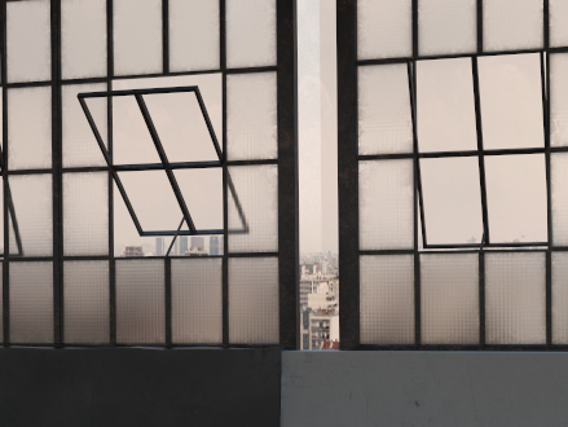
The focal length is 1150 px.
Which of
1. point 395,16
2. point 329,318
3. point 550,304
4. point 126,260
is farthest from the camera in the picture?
point 329,318

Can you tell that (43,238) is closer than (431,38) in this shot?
No

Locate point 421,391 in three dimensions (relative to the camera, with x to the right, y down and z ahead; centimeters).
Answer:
(62, 81, 515)

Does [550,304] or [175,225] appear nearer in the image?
[550,304]

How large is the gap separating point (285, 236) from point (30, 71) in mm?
1648

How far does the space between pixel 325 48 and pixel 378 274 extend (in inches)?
1153

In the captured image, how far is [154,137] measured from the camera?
5.68m

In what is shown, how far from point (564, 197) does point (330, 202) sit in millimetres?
28740

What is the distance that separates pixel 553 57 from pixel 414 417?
175 centimetres

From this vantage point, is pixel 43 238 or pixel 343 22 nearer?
pixel 343 22

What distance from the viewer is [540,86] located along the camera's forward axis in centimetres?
511

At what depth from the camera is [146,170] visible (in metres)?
5.84

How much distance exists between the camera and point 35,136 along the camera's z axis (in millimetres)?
6066

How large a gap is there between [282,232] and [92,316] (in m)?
1.11

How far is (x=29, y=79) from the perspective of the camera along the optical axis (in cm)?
610

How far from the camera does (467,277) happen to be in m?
5.26

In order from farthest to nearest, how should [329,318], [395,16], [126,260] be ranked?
[329,318]
[126,260]
[395,16]

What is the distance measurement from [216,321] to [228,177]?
2.32ft

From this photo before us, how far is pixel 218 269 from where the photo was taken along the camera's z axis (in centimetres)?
568

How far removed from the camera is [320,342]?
33.7 m

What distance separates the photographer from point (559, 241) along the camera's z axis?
5.13 meters

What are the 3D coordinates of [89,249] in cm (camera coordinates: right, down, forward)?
(-98, 19, 592)

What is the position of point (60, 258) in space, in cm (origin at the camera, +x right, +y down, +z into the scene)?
(-114, 23, 596)
